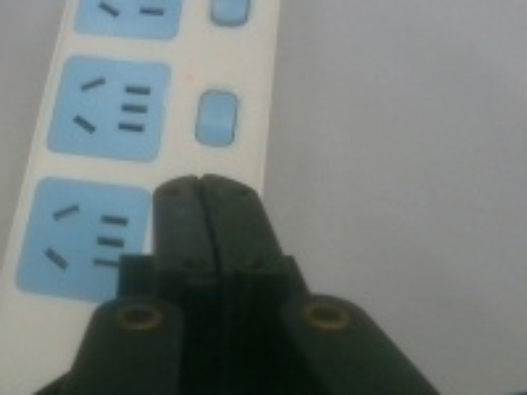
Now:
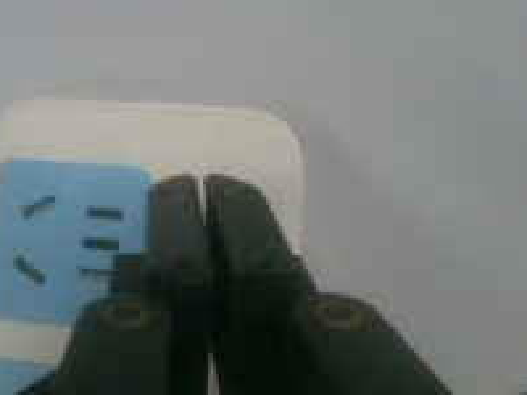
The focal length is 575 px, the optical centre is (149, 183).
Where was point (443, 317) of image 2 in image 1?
[379, 83]
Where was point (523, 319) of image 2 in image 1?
[432, 86]
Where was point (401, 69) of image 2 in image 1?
out of view
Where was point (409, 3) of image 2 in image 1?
out of view
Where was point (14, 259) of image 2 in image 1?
[99, 4]
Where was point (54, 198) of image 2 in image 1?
out of view
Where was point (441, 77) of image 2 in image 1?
out of view
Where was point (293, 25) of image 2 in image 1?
out of view
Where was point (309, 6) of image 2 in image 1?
out of view
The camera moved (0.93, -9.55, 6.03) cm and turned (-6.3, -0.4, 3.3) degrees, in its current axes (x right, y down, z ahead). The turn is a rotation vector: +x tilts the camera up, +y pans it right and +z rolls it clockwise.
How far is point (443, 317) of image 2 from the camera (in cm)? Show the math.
Same point in image 1: (379, 83)
Lens distortion: small
With the camera's turn undone = (379, 83) rotated by (6.3, 0.4, -3.3) degrees = (382, 2)
Parallax in y = 2 - 317 = -315 px
Pixels from centre = 2 - 183 = -181 px
Depth = (focal length * move down - pixels from centre * move ahead) / parallax = (575 * (-9.55) - (-181) * 6.03) / (-315) = (-5491.25 - (-1091.43)) / (-315) = -4399.82 / (-315) = 14.0 cm
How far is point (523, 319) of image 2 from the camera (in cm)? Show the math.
Same point in image 1: (432, 86)
Lens distortion: small
With the camera's turn undone = (432, 86) rotated by (6.3, 0.4, -3.3) degrees = (437, 2)
Parallax in y = 2 - 319 = -317 px
Pixels from centre = 2 - 183 = -181 px
Depth = (focal length * move down - pixels from centre * move ahead) / parallax = (575 * (-9.55) - (-181) * 6.03) / (-317) = (-5491.25 - (-1091.43)) / (-317) = -4399.82 / (-317) = 13.9 cm
